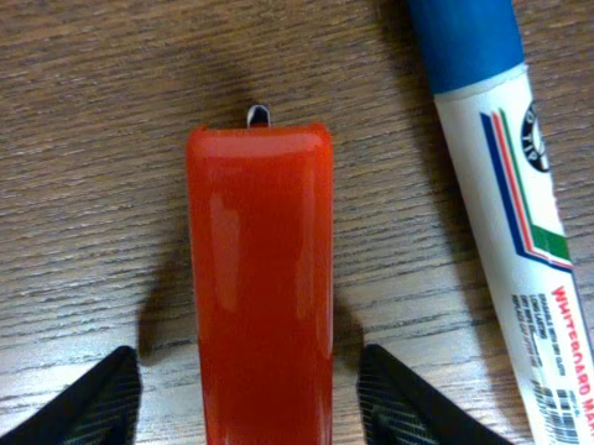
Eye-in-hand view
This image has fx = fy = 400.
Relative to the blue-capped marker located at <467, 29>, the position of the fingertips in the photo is lower.
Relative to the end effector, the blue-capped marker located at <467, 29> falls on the right.
